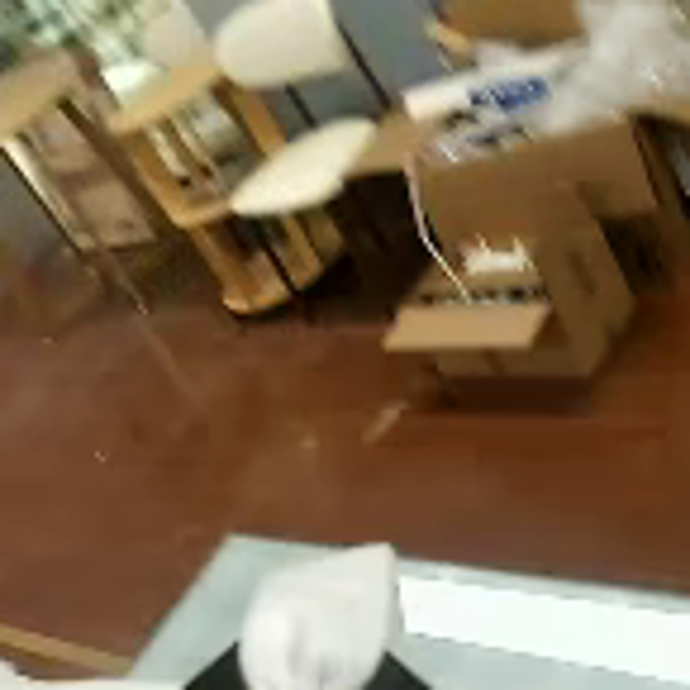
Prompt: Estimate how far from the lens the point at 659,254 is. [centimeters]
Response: approximately 224.7 centimeters

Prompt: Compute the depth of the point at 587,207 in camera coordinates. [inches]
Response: approximately 83.2 inches

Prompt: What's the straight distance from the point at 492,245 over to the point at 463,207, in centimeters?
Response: approximately 10.0 centimeters

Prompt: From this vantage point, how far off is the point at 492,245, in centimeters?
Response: approximately 227.2 centimeters

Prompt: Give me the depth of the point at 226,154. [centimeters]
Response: approximately 311.6 centimeters

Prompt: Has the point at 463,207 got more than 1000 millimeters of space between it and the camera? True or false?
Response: true

